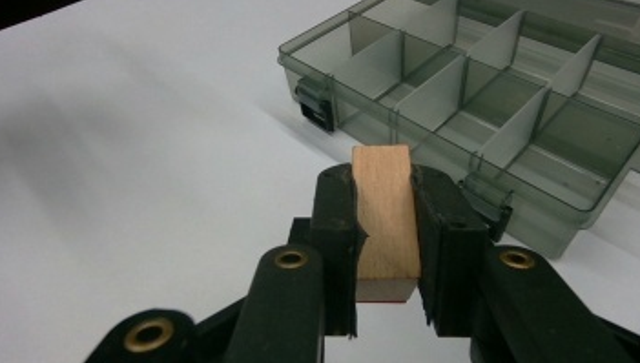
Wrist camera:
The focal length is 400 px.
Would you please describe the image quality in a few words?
Slightly soft and grainy

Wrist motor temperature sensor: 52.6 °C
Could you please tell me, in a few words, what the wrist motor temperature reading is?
52.6 °C

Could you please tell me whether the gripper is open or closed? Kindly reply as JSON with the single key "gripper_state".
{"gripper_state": "closed"}

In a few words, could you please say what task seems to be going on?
Moving a wooden block near a compartment box

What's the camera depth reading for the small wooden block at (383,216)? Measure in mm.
That's 81 mm.

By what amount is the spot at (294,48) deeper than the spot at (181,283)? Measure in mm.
About 56 mm.

